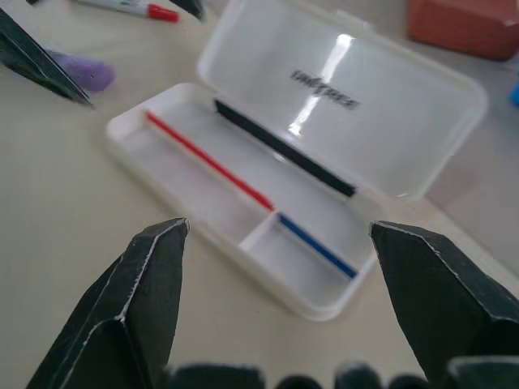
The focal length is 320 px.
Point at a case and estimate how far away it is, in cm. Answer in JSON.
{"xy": [300, 162], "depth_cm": 22.2}
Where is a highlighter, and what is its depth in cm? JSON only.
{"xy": [80, 72], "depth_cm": 25.8}
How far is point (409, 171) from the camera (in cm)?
19.8
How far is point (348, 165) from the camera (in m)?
0.212
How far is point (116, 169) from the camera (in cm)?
21.6
